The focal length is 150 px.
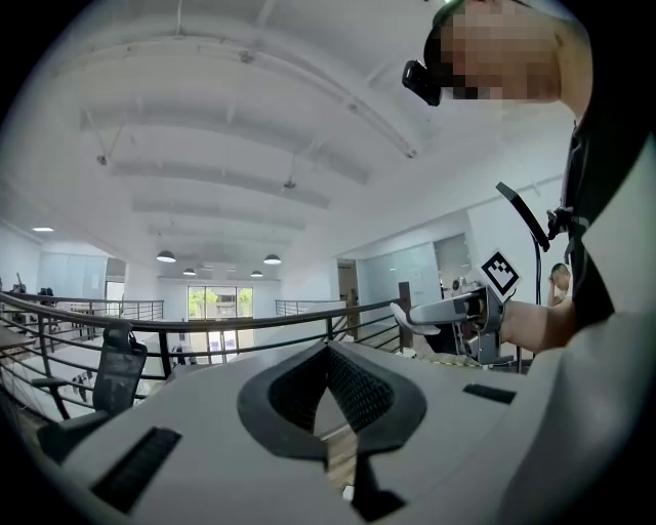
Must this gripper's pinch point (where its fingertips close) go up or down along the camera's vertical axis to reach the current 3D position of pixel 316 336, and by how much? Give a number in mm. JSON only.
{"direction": "down", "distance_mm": 693}

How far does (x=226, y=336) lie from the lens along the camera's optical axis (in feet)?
24.450

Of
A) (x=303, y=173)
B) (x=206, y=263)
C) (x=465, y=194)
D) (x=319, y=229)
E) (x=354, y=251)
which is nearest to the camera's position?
(x=465, y=194)

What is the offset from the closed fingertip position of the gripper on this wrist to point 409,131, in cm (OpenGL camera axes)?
(130.6, 219.3, -176.7)

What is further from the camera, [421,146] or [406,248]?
[406,248]

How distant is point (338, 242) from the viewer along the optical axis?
423.0cm

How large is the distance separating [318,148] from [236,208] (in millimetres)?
3319

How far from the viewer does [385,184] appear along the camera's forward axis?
3.001m

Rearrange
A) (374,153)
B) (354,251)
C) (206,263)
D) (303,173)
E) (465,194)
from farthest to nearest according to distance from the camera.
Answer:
(206,263) → (354,251) → (303,173) → (374,153) → (465,194)

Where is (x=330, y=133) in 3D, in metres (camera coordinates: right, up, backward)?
(0.038, 2.207, -2.169)

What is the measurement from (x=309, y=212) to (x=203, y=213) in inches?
133.20

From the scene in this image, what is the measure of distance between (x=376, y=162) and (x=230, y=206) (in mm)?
4271

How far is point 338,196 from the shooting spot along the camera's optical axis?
13.807 feet

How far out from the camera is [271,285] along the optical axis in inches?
295.11

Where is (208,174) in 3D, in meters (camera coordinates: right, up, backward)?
(-2.748, 2.040, -2.729)

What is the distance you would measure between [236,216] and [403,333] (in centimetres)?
545.3

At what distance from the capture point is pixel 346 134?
2238mm

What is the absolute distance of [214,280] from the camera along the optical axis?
626.4 cm

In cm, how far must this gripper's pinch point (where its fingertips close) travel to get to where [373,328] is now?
554.2

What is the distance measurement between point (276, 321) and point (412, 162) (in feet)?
11.371

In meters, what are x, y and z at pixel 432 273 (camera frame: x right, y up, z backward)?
(2.971, -0.280, -3.940)

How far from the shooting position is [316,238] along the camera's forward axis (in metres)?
5.110

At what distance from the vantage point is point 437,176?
2126mm

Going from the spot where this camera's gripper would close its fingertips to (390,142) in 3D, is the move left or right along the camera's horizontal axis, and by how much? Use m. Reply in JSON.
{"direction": "right", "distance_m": 1.023}

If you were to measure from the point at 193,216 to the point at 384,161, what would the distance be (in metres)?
5.477

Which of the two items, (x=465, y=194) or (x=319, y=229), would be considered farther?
(x=319, y=229)

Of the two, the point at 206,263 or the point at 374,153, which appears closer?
the point at 374,153
